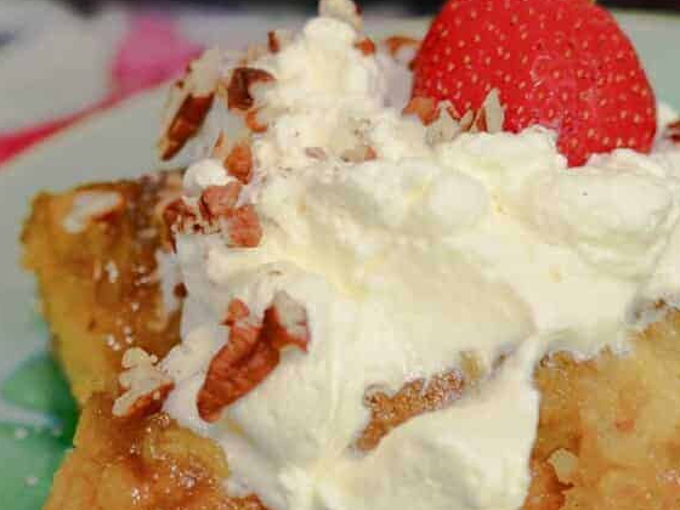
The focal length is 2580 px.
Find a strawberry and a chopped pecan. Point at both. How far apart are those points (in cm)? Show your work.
Strawberry: at (559, 43), depth ≈ 33.8 cm
Chopped pecan: at (250, 352), depth ≈ 31.0 cm
Offset across the image ≈ 5.5 cm
Depth offset = 33.8 - 31.0 = 2.8 cm
Total distance = sqrt(offset across the image^2 + depth offset^2) = sqrt(5.5^2 + 2.8^2) = 6.2 cm
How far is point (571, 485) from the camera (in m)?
0.317
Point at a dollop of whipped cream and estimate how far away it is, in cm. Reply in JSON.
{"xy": [417, 288], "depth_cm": 31.6}
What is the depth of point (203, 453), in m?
0.318
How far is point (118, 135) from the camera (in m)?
0.415
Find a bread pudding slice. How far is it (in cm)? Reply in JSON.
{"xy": [583, 496], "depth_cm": 31.4}
